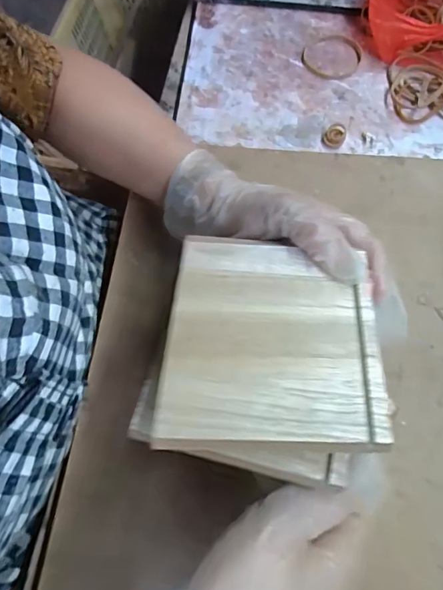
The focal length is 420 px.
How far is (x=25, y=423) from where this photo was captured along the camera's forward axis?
0.751 feet

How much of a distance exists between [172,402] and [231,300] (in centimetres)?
5.7

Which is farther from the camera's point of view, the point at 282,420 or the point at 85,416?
the point at 85,416

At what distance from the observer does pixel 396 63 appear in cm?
39.6

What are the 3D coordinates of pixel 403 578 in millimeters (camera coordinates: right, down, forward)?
(119, 169, 297)

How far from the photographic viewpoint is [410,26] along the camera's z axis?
14.26 inches

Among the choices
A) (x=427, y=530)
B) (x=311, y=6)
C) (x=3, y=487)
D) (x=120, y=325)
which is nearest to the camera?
(x=3, y=487)

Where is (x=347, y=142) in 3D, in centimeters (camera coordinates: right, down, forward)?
(12.8, -15.4, 37.8)

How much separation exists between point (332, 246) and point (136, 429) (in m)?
0.137

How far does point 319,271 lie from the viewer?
0.794 ft

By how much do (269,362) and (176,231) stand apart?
0.476 ft

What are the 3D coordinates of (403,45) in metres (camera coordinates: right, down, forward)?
(0.197, -0.269, 0.374)

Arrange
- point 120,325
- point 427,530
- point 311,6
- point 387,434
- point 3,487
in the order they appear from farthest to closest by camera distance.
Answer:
1. point 311,6
2. point 120,325
3. point 427,530
4. point 3,487
5. point 387,434

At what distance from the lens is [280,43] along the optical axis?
0.412 meters

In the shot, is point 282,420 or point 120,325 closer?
point 282,420

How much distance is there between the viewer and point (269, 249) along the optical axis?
0.817 ft

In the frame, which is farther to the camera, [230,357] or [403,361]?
[403,361]

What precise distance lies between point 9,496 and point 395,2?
544mm

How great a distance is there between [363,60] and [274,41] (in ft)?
0.337

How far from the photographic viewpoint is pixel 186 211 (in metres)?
0.301

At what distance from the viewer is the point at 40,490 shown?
0.296 m

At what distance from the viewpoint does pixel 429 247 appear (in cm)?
34.6
